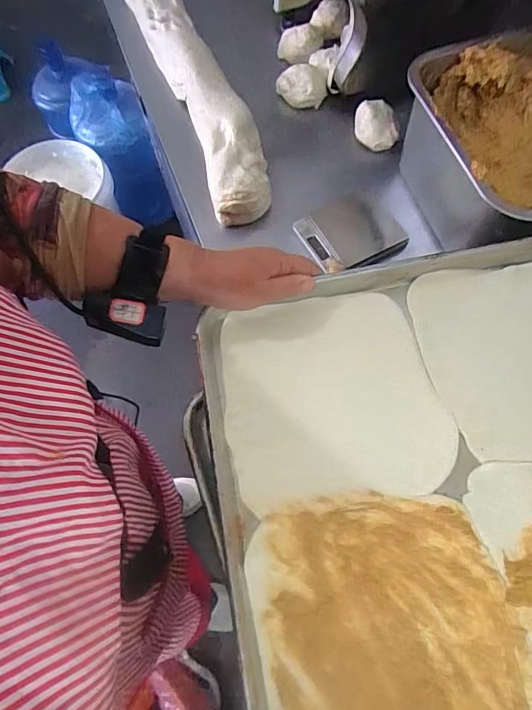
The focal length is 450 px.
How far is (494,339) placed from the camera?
0.44 m

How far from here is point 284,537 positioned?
371 mm

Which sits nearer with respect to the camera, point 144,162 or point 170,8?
point 170,8

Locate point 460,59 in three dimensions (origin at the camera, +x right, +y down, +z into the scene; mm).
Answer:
(240, -365, 546)

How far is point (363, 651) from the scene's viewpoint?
1.127 ft

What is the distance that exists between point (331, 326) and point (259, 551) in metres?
0.21

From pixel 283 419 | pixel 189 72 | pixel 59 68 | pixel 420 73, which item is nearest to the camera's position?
pixel 283 419

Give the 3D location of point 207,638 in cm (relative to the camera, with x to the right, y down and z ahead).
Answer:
(-14.9, 71.1, 114.4)

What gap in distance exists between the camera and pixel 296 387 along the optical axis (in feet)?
1.38

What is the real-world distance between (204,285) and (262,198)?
0.898 ft

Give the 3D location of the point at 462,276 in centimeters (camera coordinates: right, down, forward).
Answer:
(19.9, -8.0, 45.6)

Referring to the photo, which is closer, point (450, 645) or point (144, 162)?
point (450, 645)

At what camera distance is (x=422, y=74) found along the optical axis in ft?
1.80

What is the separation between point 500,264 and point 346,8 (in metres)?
0.60

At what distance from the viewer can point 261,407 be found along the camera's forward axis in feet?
1.36

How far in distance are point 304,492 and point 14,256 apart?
0.30 m

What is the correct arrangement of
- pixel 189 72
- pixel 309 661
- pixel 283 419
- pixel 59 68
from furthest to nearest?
pixel 59 68 → pixel 189 72 → pixel 283 419 → pixel 309 661

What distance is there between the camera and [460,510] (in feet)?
1.22

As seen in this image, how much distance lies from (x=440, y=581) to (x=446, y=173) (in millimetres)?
479

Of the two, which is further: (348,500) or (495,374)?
(495,374)

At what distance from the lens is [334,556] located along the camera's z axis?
0.36 m

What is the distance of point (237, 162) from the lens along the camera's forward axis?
24.38 inches

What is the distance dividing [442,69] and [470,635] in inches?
24.05
